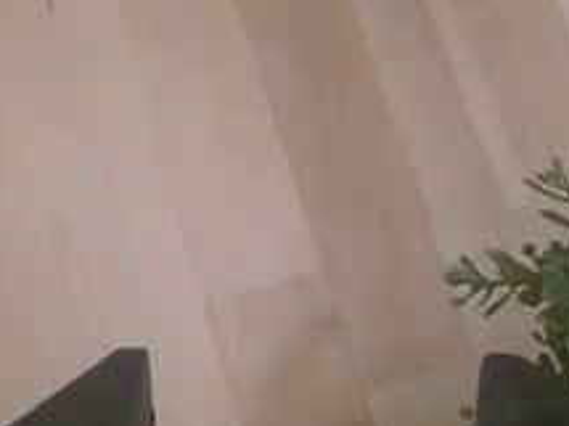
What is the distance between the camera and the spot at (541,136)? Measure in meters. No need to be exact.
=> 0.36 meters
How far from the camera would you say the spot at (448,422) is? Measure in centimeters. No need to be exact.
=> 31 centimeters
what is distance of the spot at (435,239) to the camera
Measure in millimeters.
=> 339 millimeters
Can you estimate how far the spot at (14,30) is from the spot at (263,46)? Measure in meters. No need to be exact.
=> 0.10 meters
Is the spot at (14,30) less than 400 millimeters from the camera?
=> Yes
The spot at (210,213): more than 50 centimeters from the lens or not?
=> No
